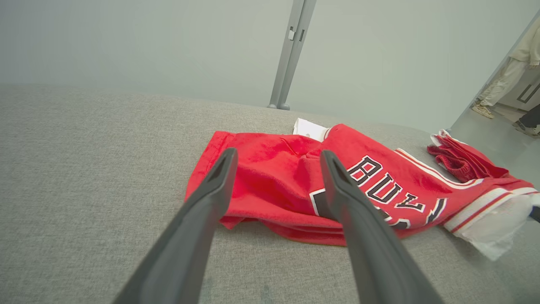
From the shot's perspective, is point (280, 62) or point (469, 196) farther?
point (280, 62)

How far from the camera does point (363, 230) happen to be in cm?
6.4

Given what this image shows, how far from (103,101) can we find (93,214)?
0.21m

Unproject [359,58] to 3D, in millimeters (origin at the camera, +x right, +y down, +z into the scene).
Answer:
(316, -298, 705)

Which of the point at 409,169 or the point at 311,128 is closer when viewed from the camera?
the point at 409,169

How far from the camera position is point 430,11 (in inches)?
25.50

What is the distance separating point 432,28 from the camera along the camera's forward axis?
684 mm

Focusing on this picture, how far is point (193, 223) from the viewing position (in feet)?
0.21

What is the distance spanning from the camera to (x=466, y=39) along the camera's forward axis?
0.73m

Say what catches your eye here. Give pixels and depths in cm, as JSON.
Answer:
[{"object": "red cloth", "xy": [278, 177], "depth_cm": 19.0}]

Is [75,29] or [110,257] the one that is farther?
[75,29]

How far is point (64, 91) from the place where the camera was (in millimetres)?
311

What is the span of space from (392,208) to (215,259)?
6.68 inches

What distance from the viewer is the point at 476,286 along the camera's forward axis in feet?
0.66

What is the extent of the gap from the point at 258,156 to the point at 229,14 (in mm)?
493

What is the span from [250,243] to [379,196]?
0.14 m

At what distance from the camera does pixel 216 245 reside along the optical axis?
0.17 meters

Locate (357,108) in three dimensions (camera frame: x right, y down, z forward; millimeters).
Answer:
(363, -149, 833)
